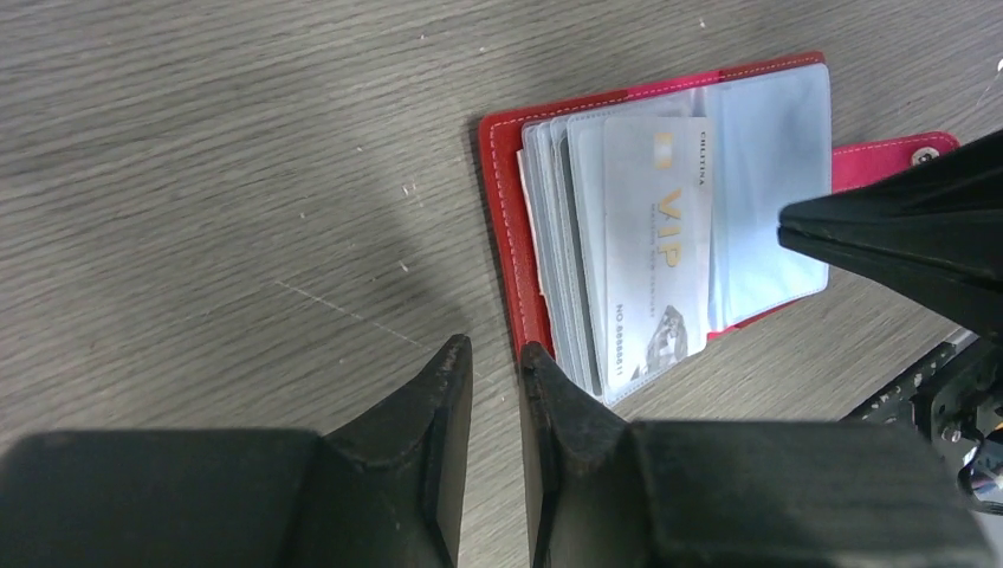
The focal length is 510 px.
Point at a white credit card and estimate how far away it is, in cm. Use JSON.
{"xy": [657, 147], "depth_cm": 16.1}
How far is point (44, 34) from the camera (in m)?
0.107
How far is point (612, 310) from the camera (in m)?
0.163
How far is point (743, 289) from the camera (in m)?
0.209
